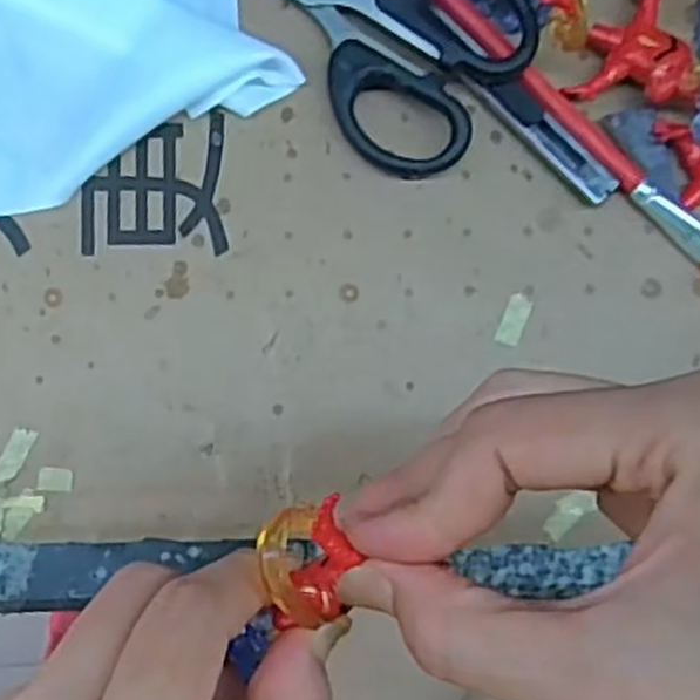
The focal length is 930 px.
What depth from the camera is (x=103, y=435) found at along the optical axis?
301 mm

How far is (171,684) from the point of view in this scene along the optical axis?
6.48 inches

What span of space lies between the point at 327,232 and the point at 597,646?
185 millimetres

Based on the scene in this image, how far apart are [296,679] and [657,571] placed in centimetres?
7.4

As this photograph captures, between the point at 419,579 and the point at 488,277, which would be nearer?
the point at 419,579

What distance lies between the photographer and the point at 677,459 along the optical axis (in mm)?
171

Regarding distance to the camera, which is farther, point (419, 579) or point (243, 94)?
point (243, 94)

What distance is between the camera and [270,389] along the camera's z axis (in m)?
0.313

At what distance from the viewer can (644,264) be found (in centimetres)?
34.5

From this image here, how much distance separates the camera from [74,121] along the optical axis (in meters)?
0.314

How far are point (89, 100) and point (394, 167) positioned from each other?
4.13 inches

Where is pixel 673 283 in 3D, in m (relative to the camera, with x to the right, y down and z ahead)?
(0.105, -0.021, 0.344)

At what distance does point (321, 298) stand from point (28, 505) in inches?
4.73

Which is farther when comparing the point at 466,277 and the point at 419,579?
the point at 466,277

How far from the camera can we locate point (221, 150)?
0.324m

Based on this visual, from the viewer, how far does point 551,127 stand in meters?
0.339

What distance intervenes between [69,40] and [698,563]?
0.255 metres

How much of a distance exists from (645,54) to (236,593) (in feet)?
0.780

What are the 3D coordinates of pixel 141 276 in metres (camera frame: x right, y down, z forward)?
(-0.070, -0.025, 0.311)

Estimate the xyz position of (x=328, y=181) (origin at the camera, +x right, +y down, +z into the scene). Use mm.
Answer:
(-9, -56, 329)

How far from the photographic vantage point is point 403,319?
32.5cm
